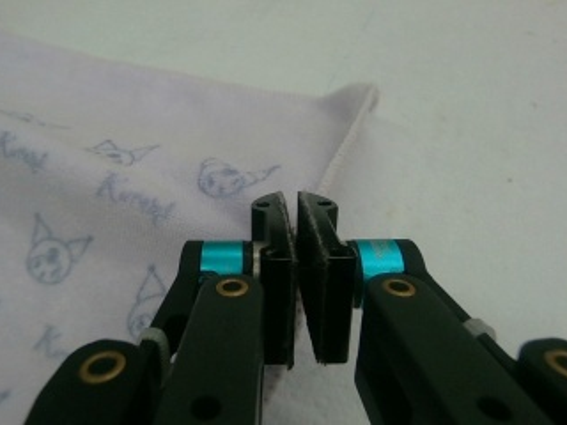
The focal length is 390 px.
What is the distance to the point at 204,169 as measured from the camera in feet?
0.590

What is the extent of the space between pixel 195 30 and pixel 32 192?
6.25 inches

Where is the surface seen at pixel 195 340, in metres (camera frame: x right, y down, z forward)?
(-0.013, 0.019, 0.057)

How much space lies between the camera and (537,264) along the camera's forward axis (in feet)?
0.495

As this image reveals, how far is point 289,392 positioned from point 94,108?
0.610ft

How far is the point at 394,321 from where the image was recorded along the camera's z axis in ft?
0.209

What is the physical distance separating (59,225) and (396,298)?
0.156m

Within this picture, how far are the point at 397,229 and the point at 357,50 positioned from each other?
0.129 metres

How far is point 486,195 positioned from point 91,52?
0.258 meters

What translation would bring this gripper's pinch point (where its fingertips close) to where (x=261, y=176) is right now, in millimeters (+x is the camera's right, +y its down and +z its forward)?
(-10, -23, 63)

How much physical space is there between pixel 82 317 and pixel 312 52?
0.638 feet

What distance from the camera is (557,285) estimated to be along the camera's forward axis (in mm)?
146

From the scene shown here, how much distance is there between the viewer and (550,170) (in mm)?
177

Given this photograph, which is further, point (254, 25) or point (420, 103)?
point (254, 25)

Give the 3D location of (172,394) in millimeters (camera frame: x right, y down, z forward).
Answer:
(-14, 23, 48)

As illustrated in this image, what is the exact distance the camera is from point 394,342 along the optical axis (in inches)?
2.44

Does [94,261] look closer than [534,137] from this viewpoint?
Yes

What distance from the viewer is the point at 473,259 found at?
153mm

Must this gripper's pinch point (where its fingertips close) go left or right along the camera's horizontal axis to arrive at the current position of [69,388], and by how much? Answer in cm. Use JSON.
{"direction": "left", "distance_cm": 2.8}

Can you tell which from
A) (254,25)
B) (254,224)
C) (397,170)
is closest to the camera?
(254,224)

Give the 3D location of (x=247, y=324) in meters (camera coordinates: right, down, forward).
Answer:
(-0.006, 0.018, 0.061)

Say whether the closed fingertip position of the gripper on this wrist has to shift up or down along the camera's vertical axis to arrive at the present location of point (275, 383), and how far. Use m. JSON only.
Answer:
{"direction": "down", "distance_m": 0.051}

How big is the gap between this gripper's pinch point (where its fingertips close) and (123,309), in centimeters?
7.3

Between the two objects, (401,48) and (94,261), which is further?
(401,48)

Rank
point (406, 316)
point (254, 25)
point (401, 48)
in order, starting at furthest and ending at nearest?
point (254, 25) → point (401, 48) → point (406, 316)

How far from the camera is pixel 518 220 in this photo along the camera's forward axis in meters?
0.162

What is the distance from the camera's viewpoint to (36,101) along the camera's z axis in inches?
8.67
